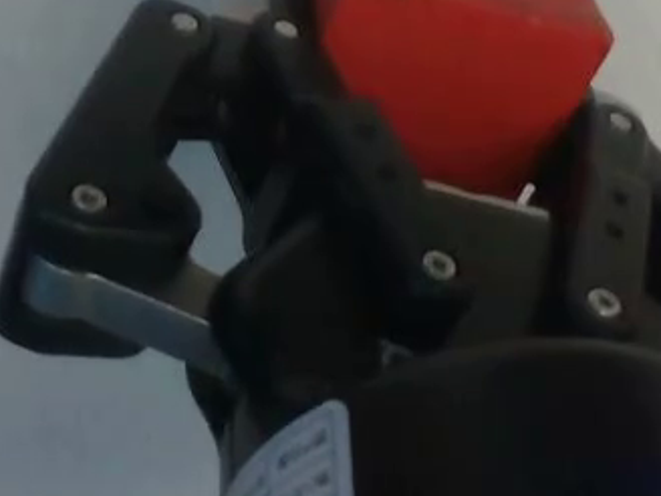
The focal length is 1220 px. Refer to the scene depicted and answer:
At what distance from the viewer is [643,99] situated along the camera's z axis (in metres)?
0.38

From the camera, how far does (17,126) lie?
0.37 metres

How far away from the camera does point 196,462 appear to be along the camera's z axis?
48.0 cm

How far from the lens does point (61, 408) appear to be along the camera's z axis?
456 millimetres

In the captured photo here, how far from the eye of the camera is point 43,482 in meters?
0.48

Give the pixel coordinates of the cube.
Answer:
(456, 27)

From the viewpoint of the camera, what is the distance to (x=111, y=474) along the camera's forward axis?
1.583 feet

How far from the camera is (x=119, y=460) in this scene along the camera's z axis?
47.7cm
